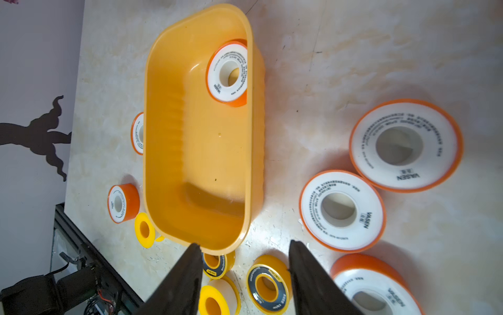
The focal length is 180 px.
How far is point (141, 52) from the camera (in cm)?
35.6
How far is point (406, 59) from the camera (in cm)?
16.3
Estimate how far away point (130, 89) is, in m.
0.38
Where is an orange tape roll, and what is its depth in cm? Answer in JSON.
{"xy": [123, 200], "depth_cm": 34.5}
